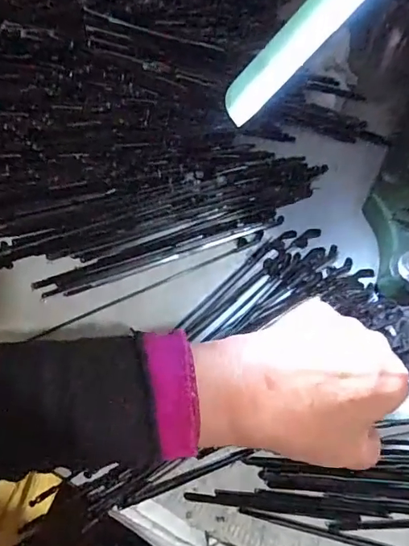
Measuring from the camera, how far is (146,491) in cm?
28.4

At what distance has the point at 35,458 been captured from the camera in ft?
0.91

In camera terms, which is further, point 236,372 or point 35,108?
point 35,108

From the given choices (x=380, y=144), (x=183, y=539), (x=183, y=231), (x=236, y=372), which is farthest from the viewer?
(x=380, y=144)

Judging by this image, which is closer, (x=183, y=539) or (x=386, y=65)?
(x=183, y=539)

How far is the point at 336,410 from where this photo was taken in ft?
0.77

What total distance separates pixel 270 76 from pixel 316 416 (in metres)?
0.16

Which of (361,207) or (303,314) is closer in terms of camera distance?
(303,314)

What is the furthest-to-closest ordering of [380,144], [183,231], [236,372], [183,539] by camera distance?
[380,144], [183,231], [183,539], [236,372]

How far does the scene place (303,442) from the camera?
23.2 cm

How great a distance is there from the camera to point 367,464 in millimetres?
270

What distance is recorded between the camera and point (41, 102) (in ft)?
1.33

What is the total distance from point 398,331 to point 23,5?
43.1cm

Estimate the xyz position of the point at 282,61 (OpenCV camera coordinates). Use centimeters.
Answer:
(3.7, -9.9, 23.8)

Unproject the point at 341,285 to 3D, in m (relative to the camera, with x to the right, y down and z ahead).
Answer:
(0.098, 0.009, 0.358)

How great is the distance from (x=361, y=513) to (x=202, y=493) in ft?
0.30

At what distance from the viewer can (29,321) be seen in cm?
33.9

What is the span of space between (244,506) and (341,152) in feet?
0.95

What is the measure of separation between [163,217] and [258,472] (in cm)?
19.0

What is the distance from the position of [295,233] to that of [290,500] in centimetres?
18.8

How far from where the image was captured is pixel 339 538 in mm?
279

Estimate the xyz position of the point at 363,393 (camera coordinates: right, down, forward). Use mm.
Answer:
(76, 57, 238)

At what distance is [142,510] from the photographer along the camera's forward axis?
0.28 metres
